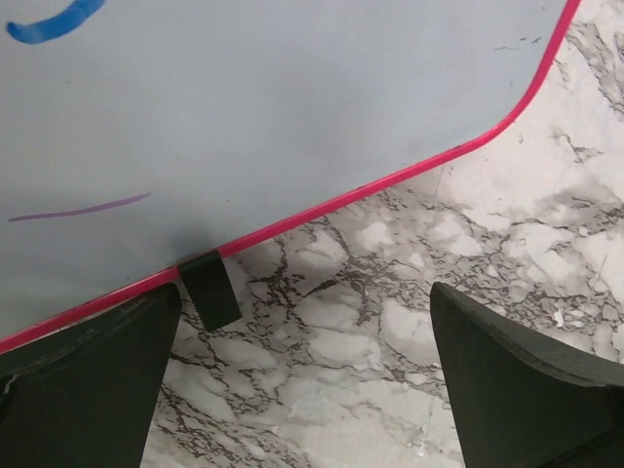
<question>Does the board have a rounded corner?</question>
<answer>Yes, the board has a rounded corner.</answer>
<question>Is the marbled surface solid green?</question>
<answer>No, the marbled surface is white and grey with dark veins.</answer>
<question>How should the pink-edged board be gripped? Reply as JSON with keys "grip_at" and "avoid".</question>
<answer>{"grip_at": "the pink edge", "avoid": "rubbing the marks on its face"}</answer>
<question>Could you estimate how far the surface at (72, 361) is from the camera? Give it in meters. Format: JSON</question>
<answer>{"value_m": 0.086}</answer>
<question>Distance of the spot at (209, 288) from the lens? Give it in meters. Format: JSON</question>
<answer>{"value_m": 0.134}</answer>
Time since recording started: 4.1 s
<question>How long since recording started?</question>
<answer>It has been 4.1 s since recording started.</answer>
